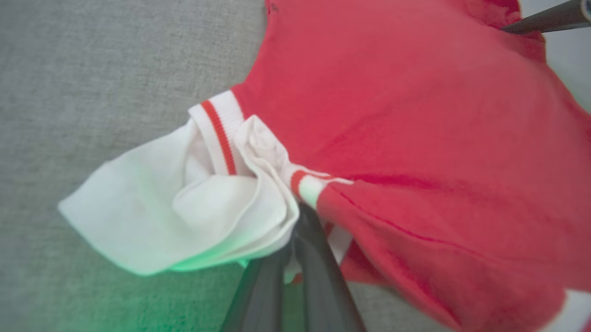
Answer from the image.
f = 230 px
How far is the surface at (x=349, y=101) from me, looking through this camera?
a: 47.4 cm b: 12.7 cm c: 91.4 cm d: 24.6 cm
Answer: b: 12.7 cm
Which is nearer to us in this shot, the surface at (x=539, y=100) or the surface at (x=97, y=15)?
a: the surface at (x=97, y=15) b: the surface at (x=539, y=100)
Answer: a: the surface at (x=97, y=15)
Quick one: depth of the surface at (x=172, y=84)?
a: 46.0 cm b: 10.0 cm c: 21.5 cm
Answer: b: 10.0 cm
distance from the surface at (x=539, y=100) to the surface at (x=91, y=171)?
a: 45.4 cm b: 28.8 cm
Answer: b: 28.8 cm
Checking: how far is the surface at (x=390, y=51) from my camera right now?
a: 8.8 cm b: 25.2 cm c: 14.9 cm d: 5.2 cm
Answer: c: 14.9 cm
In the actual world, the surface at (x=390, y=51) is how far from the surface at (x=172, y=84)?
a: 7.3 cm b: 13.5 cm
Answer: b: 13.5 cm
